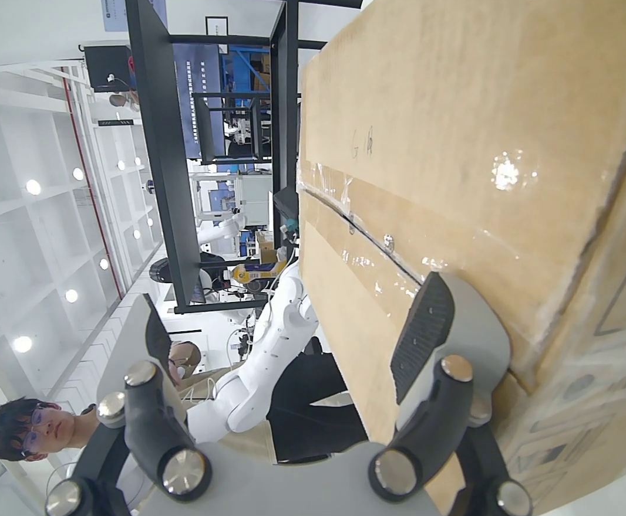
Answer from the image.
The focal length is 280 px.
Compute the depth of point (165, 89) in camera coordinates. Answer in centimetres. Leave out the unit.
73.3
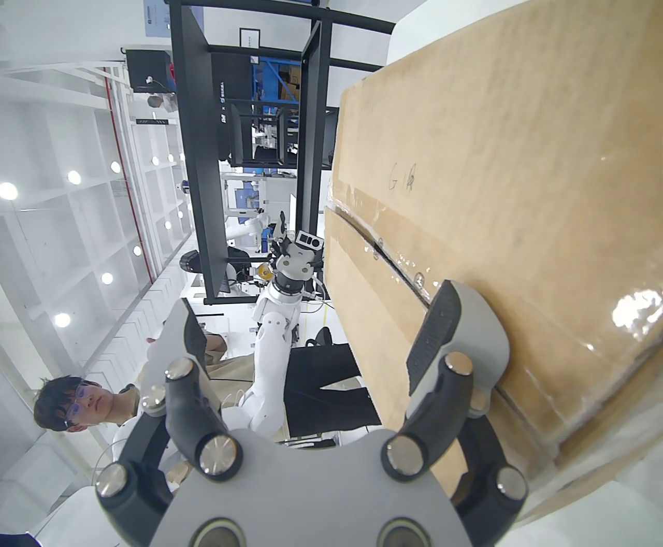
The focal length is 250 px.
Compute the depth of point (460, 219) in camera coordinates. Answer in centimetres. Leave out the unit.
10.9
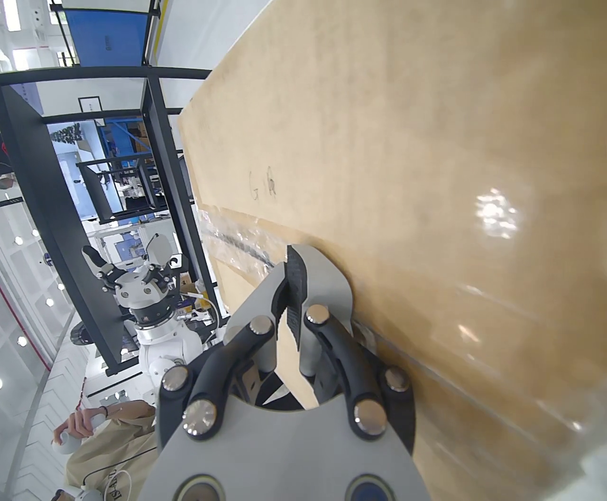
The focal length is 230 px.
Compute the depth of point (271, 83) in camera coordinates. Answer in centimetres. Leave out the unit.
10.4
